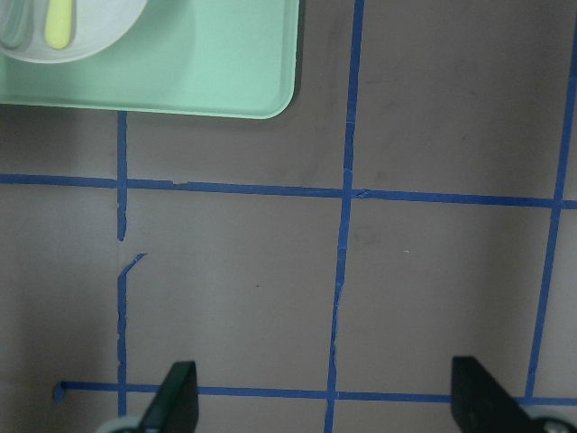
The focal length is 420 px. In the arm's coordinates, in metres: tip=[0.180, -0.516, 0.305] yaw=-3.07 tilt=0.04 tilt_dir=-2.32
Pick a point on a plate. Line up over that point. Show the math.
Plate: at (103, 22)
Going straight down, the gripper lands at: (295, 249)
Offset right in the picture ≈ -0.191 m
Offset up in the picture ≈ 0.239 m
Picture right, in the arm's axes = (cos(yaw), sin(yaw)) = (cos(-3.07), sin(-3.07)) = (-0.997, -0.072)
Picture up, in the arm's axes = (-sin(yaw), cos(yaw)) = (0.072, -0.997)
Move = offset right × picture right + offset up × picture up = -0.191 × (-0.997, -0.072) + 0.239 × (0.072, -0.997) = (0.208, -0.225) m
Goal = tip + move = (0.180, -0.516) + (0.208, -0.225) = (0.388, -0.741) m
Distance to move = √(0.208² + (-0.225)²) = 0.306 m
Lined up before moving (within 0.02 m)? 0.306 ≥ 0.02, so no
